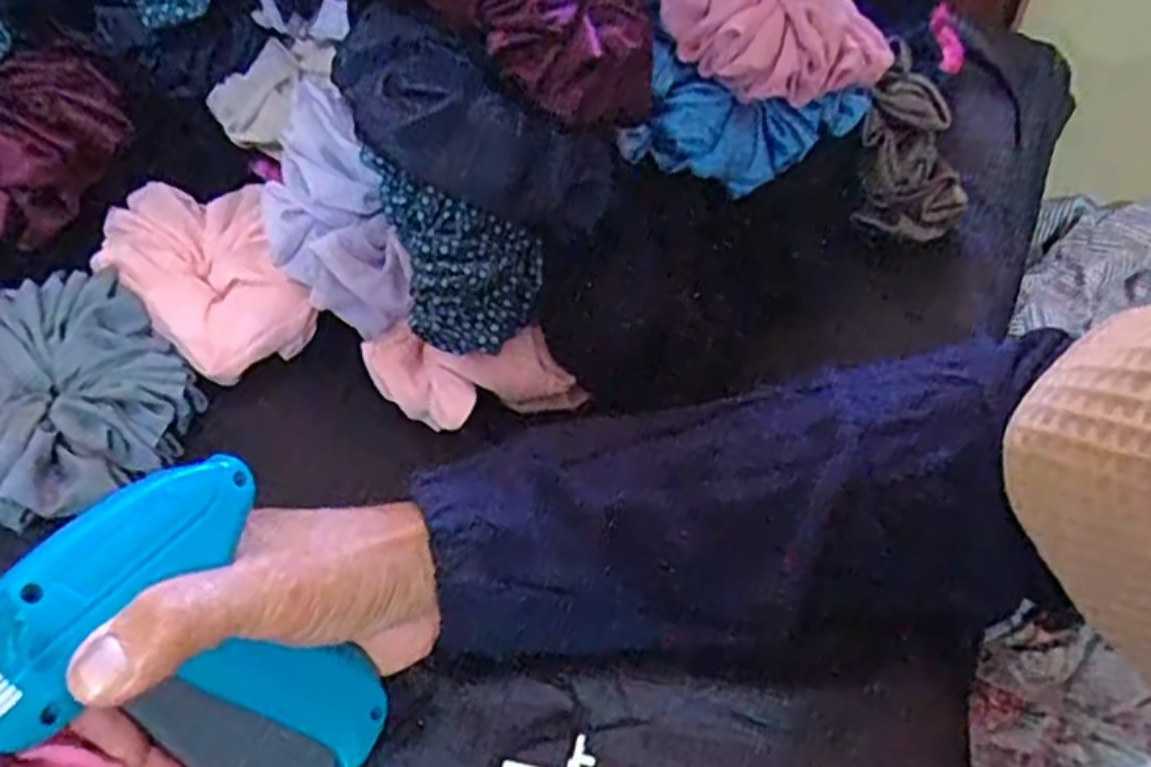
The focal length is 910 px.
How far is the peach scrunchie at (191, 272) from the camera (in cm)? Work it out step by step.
Opposite edges: (149, 183), (241, 378)
True size ≈ 10.2 cm
Size in the image = sqrt((241 - 149)^2 + (378 - 183)^2) = 216 px
Distance = focal length * true size / size in the image = 910 * 10.2 / 216 = 43.0 cm
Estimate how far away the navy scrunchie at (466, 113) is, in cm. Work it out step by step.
Opposite edges: (342, 43), (602, 218)
True size ≈ 12.7 cm
Size in the image = sqrt((602 - 342)^2 + (218 - 43)^2) = 313 px
Distance = focal length * true size / size in the image = 910 * 12.7 / 313 = 36.9 cm
